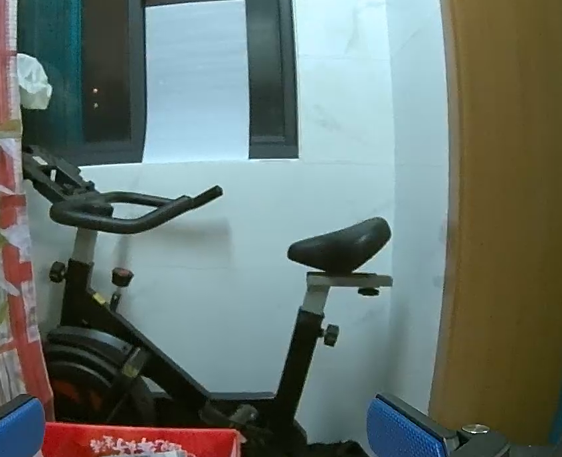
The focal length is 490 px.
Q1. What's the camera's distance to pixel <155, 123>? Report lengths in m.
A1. The depth is 1.554 metres.

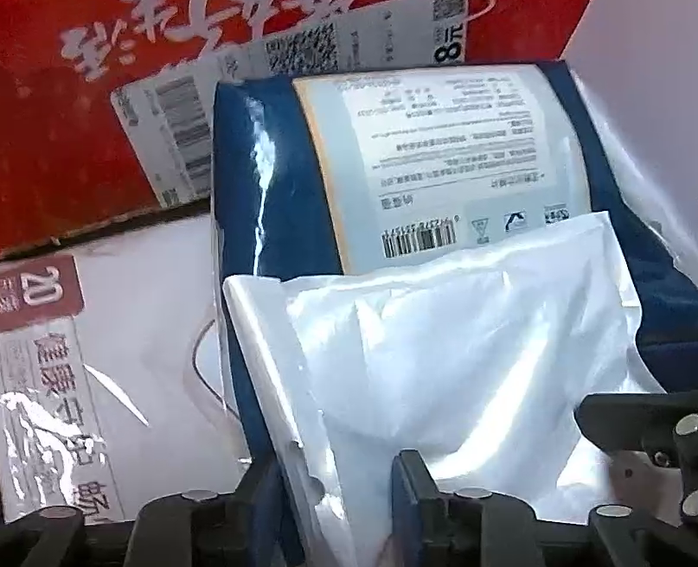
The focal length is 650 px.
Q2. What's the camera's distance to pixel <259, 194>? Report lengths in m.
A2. The depth is 0.182 metres.

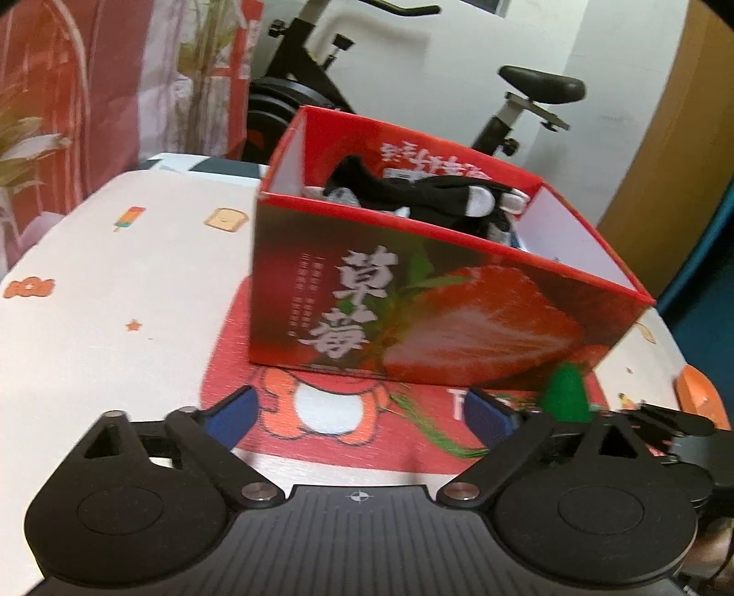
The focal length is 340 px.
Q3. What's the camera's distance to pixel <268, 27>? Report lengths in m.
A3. The depth is 0.669 metres.

